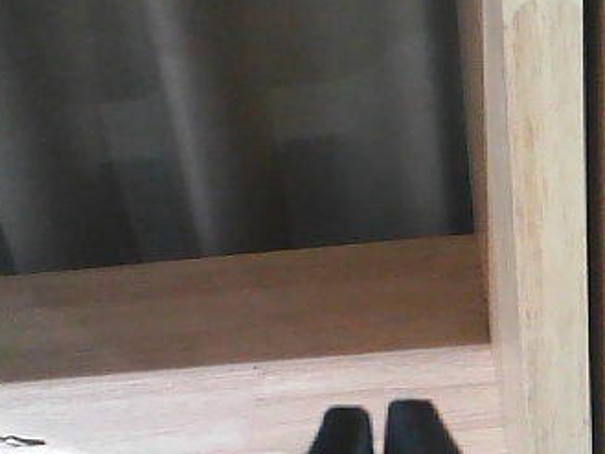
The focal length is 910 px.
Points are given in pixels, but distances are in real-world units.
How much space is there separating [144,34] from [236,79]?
65 millimetres

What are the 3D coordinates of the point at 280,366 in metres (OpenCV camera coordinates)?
(-0.011, 0.069, 0.451)

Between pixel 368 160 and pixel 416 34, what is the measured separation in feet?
0.306

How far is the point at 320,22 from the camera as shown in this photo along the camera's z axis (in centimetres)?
58.9

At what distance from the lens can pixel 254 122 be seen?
620mm

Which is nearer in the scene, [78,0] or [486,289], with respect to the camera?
[486,289]

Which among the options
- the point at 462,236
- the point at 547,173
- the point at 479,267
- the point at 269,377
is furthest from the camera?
the point at 462,236

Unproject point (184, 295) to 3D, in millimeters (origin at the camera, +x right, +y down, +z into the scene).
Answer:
(-68, 40, 540)

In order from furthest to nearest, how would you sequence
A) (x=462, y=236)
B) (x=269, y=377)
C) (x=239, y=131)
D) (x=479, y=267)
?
1. (x=239, y=131)
2. (x=462, y=236)
3. (x=479, y=267)
4. (x=269, y=377)

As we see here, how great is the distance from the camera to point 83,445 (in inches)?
16.42

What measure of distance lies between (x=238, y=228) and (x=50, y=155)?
0.135 m

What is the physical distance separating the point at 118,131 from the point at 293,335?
0.230 metres

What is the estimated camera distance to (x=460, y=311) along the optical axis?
473 mm

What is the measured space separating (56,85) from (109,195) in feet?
0.273

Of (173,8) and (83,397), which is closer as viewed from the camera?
(83,397)

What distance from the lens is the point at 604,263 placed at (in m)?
0.230

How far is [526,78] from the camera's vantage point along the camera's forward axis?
0.204m

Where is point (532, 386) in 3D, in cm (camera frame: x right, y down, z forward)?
(6.1, 4.3, 23.8)

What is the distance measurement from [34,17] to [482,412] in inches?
15.32

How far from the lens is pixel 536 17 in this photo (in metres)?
0.197

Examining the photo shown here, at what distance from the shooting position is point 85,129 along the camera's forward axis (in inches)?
24.91

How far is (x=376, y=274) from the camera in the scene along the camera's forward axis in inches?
20.79

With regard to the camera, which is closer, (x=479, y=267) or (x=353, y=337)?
(x=353, y=337)
